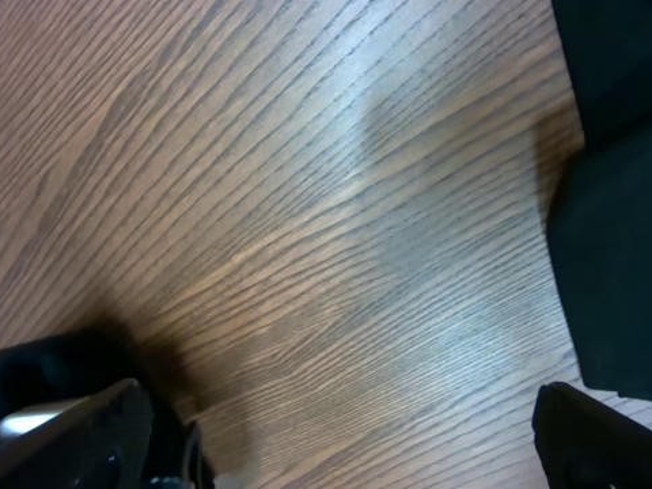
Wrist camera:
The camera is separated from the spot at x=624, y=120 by 21 centimetres.
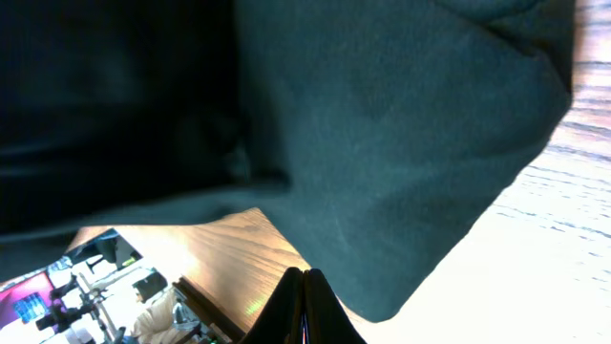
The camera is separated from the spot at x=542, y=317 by 15 centimetres.
